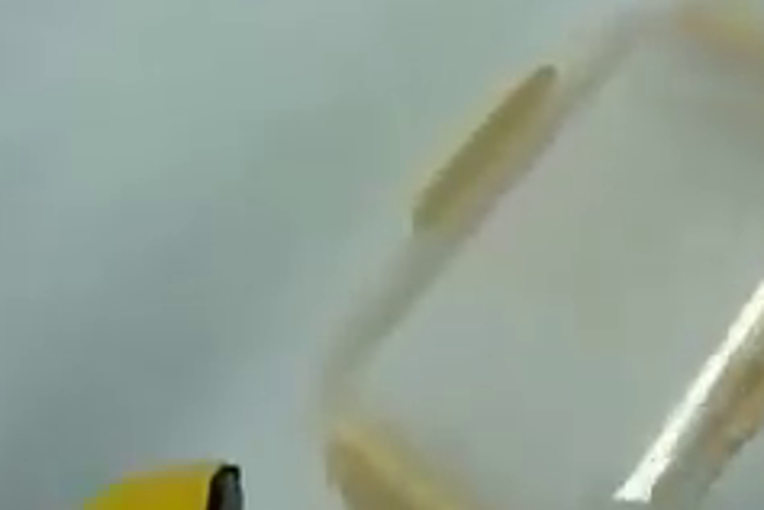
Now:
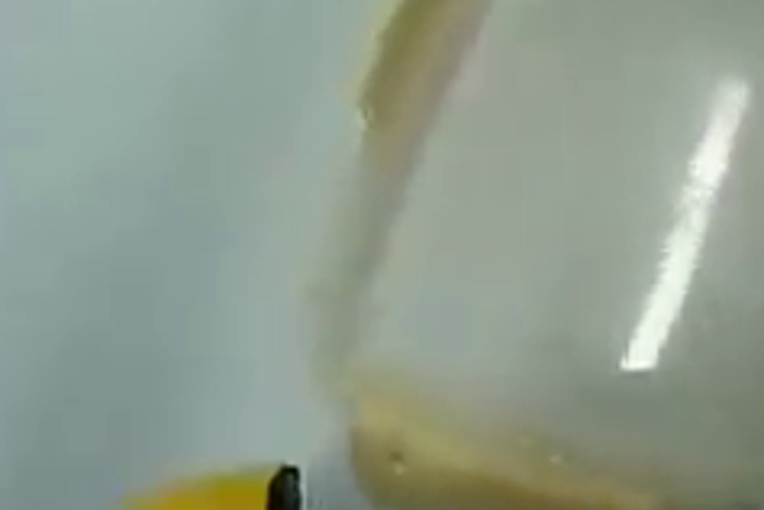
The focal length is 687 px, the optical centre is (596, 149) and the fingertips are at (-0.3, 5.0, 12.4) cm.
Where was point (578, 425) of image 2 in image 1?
[492, 487]
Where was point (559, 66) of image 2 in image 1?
[573, 229]
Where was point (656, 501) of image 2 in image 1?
out of view
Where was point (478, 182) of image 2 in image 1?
[483, 296]
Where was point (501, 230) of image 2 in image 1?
[487, 335]
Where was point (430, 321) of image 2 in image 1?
[415, 381]
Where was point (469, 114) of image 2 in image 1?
[492, 247]
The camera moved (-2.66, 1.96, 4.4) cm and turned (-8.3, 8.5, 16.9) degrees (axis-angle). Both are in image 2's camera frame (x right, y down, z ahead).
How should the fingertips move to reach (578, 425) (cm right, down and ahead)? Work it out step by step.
Same point in image 1: (492, 487)
Lens distortion: noticeable, but triangulation still works here
Corrected for the turn = (492, 487) rotated by (8.3, -8.5, -16.9) degrees = (482, 407)
Disparity in x = 482 - 578 = -96 px
Pixels from centre = 482 - 596 = -114 px
Depth = (focal length * move right - pixels from centre * move ahead) / disparity = (687 * (-2.66) - (-114) * 4.4) / (-96) = (-1827.42 - (-501.6)) / (-96) = -1325.82 / (-96) = 13.8 cm
Right of the camera ~ -0.4 cm
Down from the camera ~ 5.9 cm
From the fingertips = (right, down, depth) - fingertips = (-0.4, 5.9, 13.8) - (-0.3, 5.0, 12.4) = (-0.1, 0.9, 1.4) cm
Between the fingers? maybe
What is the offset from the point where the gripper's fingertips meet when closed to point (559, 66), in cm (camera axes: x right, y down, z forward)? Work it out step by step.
Same point in image 1: (573, 229)
Lens distortion: small
Corrected for the turn = (573, 229) rotated by (8.3, -8.5, -16.9) degrees = (482, 149)
Disparity in y = 149 - 66 = 83 px
Pixels from centre = 149 - 149 = 0 px
Depth = (focal length * move down - pixels from centre * move ahead) / disparity = (687 * 1.96 - 0 * 4.4) / 83 = (1346.52 - 0) / 83 = 1346.52 / 83 = 16.2 cm
Right of the camera = (x - centre x) * depth / focal length = (559 - 596) * 16.2 / 687 = -0.9 cm
Down from the camera = (y - centre y) * depth / focal length = (66 - 149) * 16.2 / 687 = -2.0 cm
From the fingertips = (right, down, depth) - fingertips = (-0.9, -2.0, 16.2) - (-0.3, 5.0, 12.4) = (-0.6, -7.0, 3.8) cm
Between the fingers? no
